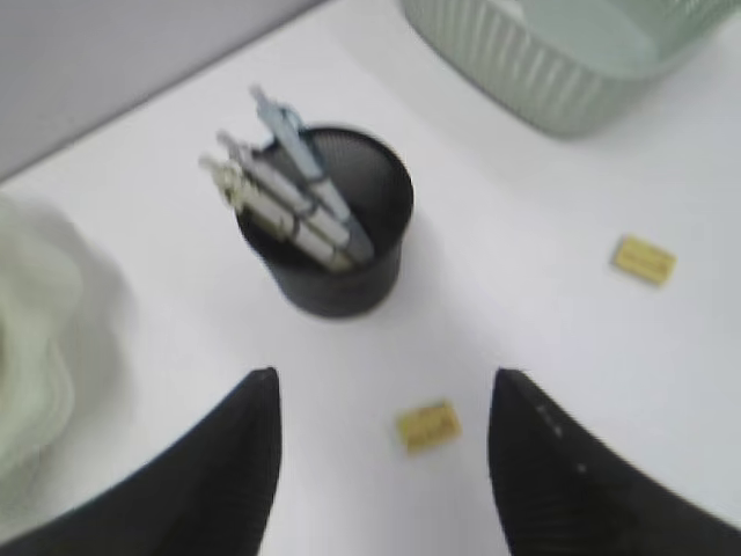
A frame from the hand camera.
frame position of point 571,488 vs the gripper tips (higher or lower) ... lower
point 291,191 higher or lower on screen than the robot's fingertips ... higher
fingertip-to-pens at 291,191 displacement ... left 3.9 centimeters, then up 1.1 centimeters, then forward 15.0 centimeters
